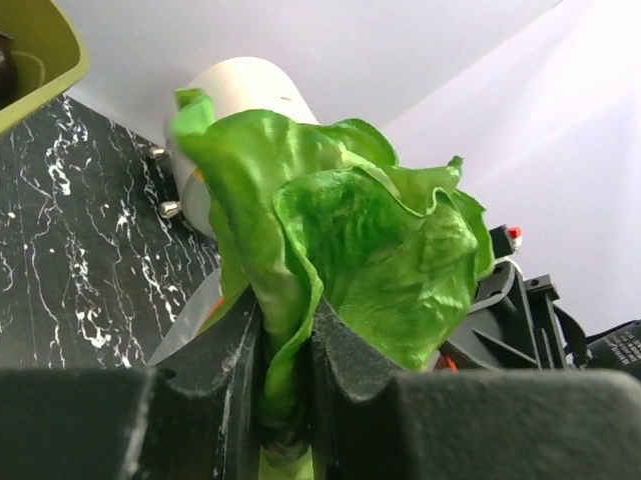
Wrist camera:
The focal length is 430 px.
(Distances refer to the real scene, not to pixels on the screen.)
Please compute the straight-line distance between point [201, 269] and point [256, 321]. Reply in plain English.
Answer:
Straight line: 55 cm.
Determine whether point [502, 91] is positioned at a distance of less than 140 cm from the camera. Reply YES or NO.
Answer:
YES
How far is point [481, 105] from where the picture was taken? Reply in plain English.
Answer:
90 cm from the camera.
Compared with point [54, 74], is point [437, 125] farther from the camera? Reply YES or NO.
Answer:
YES
